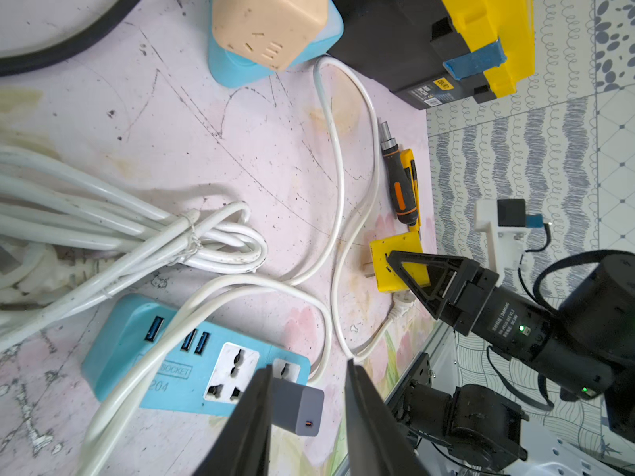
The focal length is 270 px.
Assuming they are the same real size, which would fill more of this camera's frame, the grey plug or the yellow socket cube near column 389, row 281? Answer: The grey plug.
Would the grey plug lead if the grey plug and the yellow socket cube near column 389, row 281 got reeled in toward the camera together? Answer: Yes.
